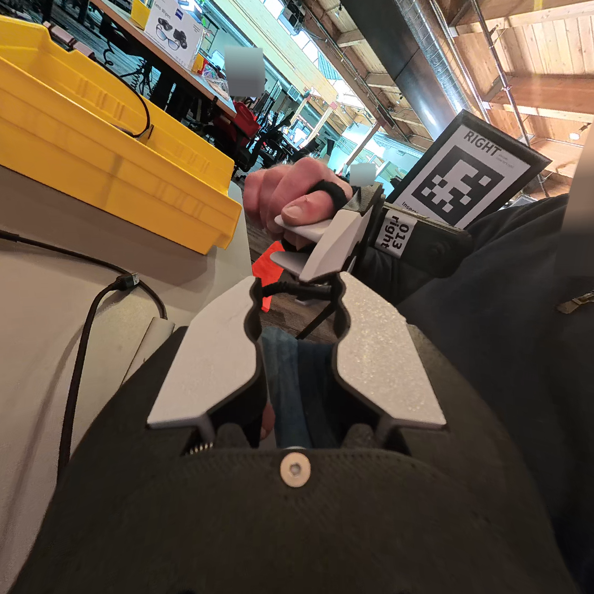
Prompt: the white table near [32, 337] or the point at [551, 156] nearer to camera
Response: the white table near [32, 337]

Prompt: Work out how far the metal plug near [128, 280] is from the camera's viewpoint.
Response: 24 cm

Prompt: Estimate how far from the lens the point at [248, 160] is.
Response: 232 cm

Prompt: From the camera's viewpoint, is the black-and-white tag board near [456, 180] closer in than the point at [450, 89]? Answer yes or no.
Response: yes

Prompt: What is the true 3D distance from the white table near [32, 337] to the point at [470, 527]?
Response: 25 cm

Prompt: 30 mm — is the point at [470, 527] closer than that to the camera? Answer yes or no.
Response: no

